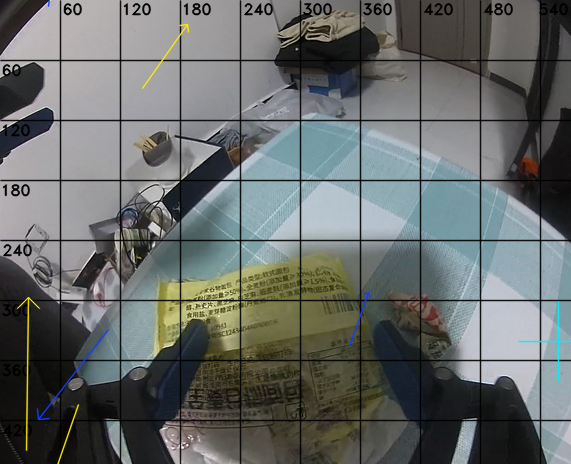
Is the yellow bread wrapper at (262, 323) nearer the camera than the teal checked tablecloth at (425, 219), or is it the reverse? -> The yellow bread wrapper
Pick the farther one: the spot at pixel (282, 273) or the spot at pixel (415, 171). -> The spot at pixel (415, 171)
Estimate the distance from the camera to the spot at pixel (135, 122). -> 68.4 cm
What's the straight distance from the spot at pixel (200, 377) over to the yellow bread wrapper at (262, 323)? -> 3.8 cm
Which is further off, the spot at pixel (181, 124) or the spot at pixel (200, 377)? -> The spot at pixel (181, 124)
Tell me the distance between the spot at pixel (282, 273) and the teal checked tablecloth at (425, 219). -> 10.6 cm
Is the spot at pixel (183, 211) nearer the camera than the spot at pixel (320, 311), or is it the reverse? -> The spot at pixel (320, 311)
